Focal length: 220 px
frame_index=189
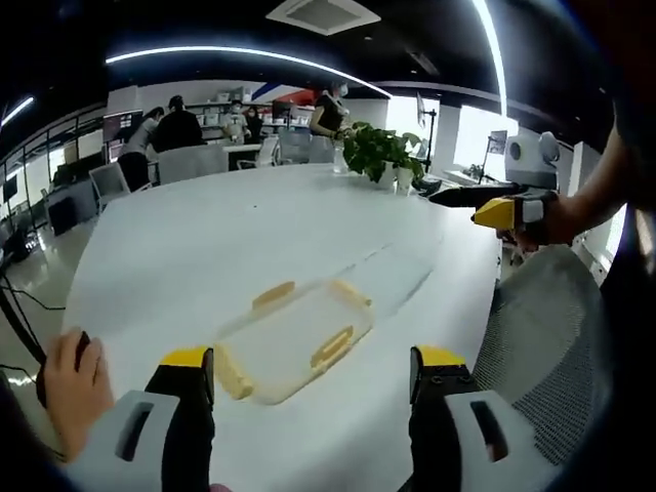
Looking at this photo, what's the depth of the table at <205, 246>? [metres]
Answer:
0.378 m
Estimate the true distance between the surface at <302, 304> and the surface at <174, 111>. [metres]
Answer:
2.673 m
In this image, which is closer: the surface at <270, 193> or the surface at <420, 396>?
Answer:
the surface at <420, 396>
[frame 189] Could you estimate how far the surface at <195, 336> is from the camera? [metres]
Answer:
0.206 m
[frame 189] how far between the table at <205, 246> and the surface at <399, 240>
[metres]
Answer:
0.410 m
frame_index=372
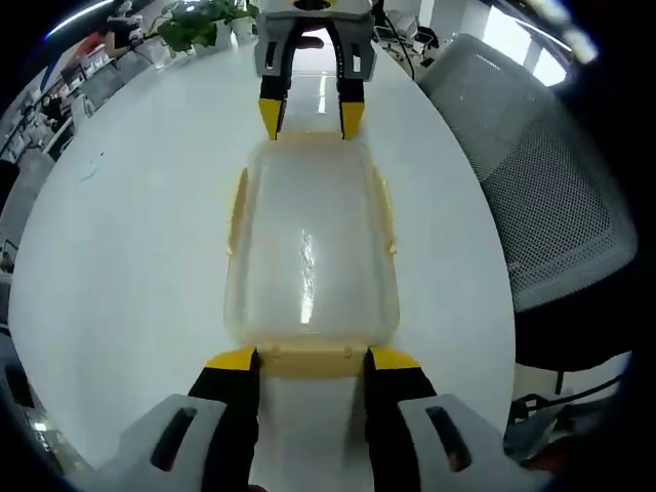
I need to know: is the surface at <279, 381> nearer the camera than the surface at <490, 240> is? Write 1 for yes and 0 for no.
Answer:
1
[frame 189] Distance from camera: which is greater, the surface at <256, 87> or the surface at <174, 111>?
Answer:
the surface at <256, 87>
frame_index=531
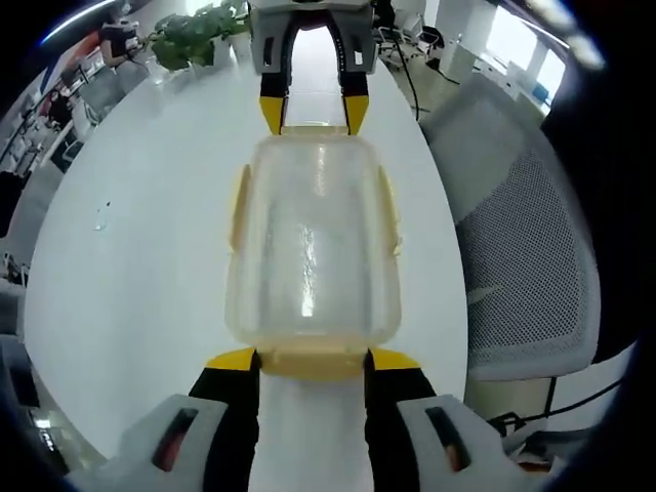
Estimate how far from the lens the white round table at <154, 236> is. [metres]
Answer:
0.239 m
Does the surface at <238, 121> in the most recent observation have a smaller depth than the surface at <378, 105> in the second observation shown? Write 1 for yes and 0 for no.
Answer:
0
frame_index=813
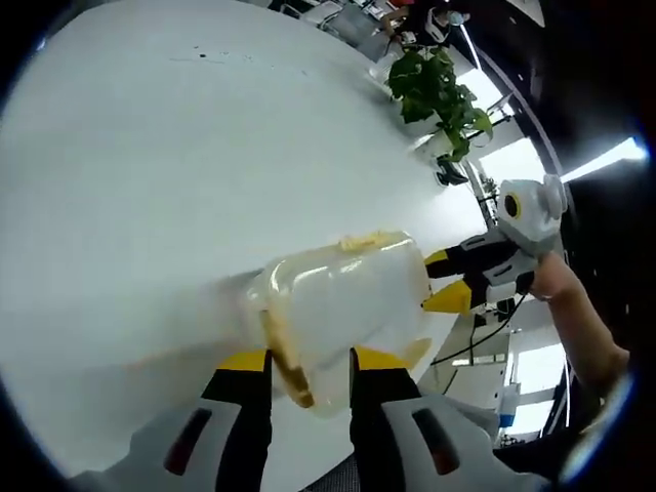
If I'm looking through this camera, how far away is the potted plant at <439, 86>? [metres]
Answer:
0.385 m
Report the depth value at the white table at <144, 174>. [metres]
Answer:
0.130 m
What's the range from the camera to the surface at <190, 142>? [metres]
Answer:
0.163 m
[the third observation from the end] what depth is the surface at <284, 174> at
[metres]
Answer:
0.162 m
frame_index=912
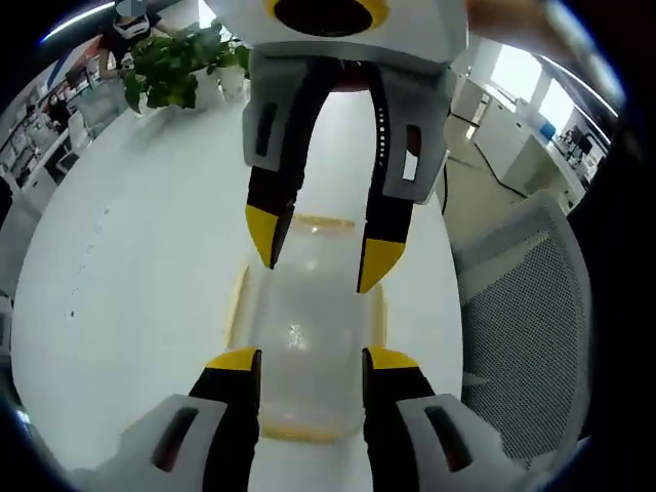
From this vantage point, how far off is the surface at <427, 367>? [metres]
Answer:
0.194 m
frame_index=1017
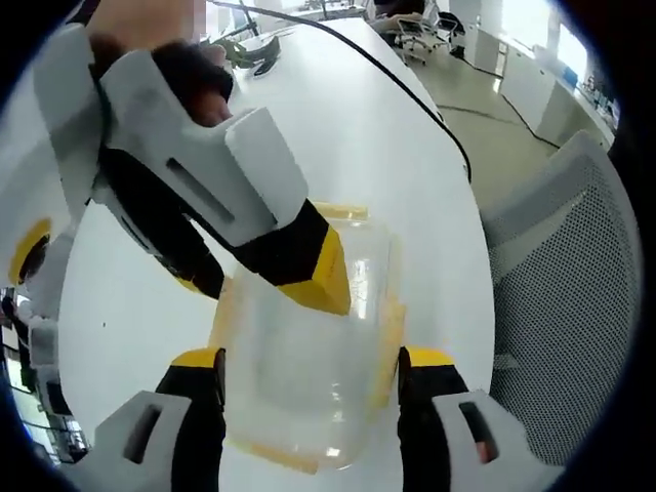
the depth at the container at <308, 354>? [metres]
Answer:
0.177 m
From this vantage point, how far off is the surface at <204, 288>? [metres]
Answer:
0.121 m
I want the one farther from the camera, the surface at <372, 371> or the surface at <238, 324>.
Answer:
the surface at <238, 324>
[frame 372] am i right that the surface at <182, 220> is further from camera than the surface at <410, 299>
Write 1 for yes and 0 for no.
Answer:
1
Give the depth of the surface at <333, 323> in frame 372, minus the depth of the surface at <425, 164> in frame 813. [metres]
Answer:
-0.419 m
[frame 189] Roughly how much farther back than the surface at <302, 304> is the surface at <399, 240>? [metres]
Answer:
0.193 m
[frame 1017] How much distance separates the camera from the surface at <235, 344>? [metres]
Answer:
0.191 m
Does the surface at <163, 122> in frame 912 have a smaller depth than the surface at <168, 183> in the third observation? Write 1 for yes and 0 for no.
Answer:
0
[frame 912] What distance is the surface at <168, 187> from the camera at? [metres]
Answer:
0.293 m
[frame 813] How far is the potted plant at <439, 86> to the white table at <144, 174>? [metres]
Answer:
0.633 m
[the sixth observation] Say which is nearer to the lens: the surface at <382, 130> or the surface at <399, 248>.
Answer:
the surface at <399, 248>
